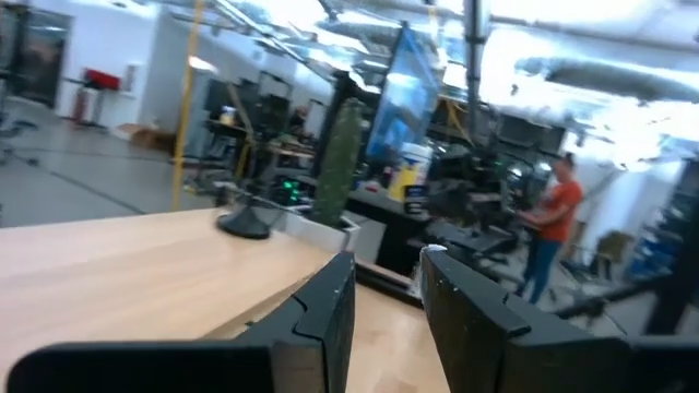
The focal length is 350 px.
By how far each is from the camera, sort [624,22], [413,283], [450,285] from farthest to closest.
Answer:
[624,22], [413,283], [450,285]

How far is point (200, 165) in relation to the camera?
13.634 feet

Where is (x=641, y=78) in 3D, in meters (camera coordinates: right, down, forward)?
(3.048, -1.289, 3.682)

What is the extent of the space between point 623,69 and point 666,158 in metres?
1.24

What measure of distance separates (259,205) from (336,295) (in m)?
0.42

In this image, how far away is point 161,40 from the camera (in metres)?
4.56

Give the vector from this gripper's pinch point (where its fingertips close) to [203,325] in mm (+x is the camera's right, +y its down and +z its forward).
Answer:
(-105, 61, 115)

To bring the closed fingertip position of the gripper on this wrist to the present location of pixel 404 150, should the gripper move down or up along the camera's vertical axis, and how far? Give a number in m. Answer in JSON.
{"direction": "up", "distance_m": 0.201}

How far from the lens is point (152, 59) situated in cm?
456.2

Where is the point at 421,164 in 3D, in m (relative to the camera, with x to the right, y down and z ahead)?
(0.245, -0.129, 1.264)

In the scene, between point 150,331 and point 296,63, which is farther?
point 296,63

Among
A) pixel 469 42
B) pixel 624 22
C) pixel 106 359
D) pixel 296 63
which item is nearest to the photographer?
pixel 106 359

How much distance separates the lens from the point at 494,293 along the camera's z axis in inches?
2.91

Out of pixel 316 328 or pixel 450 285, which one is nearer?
pixel 316 328

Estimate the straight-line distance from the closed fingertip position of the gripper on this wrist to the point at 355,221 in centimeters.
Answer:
103.9

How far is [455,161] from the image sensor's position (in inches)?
24.59

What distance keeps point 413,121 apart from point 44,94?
500.8cm

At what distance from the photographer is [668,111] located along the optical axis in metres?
3.96

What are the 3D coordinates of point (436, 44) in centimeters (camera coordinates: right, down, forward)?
(90.5, -168.1, 378.7)

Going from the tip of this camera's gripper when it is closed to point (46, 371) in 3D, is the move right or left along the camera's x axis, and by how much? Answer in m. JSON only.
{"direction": "left", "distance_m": 0.042}

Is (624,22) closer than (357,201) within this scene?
No

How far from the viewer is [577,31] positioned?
3.42 meters

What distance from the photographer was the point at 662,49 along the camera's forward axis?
11.123 ft

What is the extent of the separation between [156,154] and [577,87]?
5318 mm

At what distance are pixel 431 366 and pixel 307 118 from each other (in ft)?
13.93

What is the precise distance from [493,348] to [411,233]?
3.558ft

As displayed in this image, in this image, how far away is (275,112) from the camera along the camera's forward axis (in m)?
4.24
